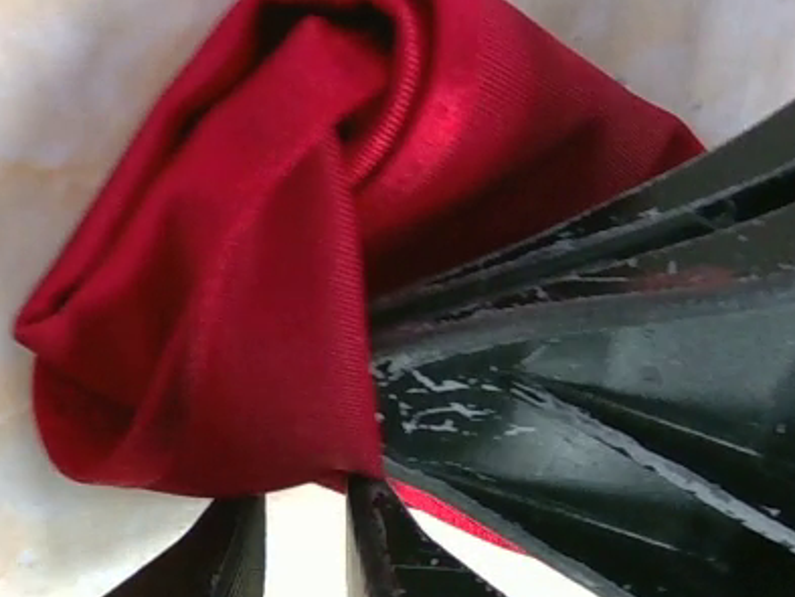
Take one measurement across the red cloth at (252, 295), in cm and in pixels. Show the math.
True size: about 8.6 cm
Endpoints: (74, 477), (525, 18)
Size in pixels = sqrt((525 - 74)^2 + (477 - 18)^2) = 643 px
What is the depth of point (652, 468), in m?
0.117
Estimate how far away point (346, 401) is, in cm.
11.2
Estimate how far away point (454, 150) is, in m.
0.113
